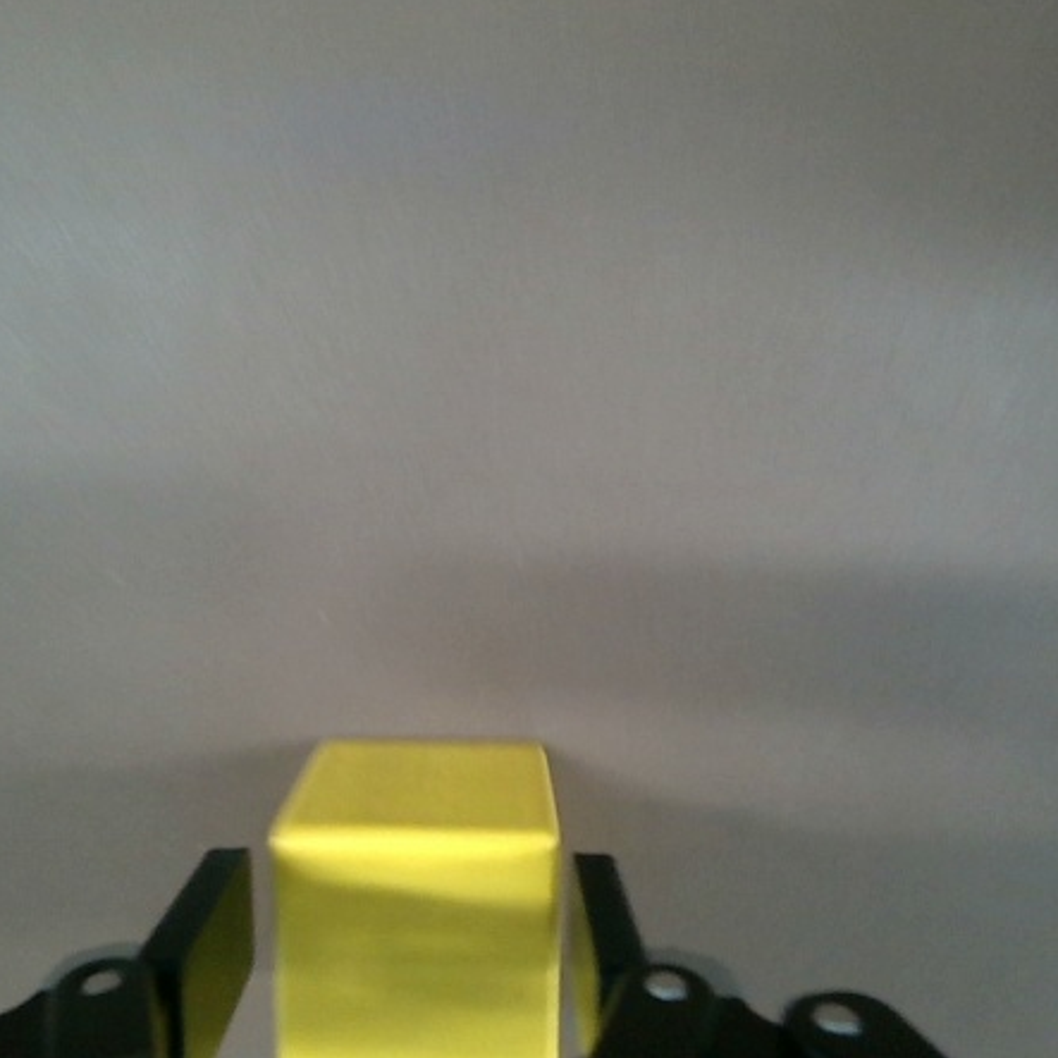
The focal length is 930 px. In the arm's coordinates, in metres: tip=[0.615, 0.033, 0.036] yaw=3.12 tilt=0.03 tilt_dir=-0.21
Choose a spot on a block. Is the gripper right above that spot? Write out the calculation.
Block: pixel (421, 949)
Where the gripper would land: (415, 903)
Error right in the image ≈ 0.002 m
Error up in the image ≈ -0.002 m
Image right, in the arm's axes = (cos(yaw), sin(yaw)) = (cos(3.12), sin(3.12)) = (-1.000, 0.022)
Image up, in the arm's axes = (-sin(yaw), cos(yaw)) = (-0.022, -1.000)
Move = error right * image right + error up * image up = 0.002 * (-1.000, 0.022) + (-0.002) * (-0.022, -1.000) = (-0.002, 0.002) m
New position = tip + move = (0.615, 0.033) + (-0.002, 0.002) = (0.613, 0.035) m
Length of the move = sqrt((-0.002)^2 + 0.002^2) = 0.003 m
Lined up (within 0.02 m)? 0.003 < 0.02, so yes
